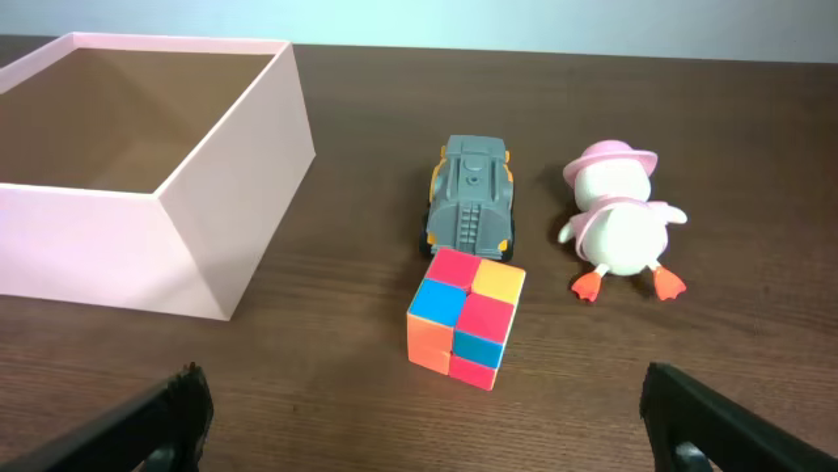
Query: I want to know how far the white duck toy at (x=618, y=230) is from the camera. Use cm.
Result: 26.8 cm
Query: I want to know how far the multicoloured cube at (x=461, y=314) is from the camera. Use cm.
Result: 21.0 cm
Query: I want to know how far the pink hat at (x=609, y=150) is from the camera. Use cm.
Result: 30.9 cm
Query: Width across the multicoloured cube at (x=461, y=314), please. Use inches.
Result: 2.0 in
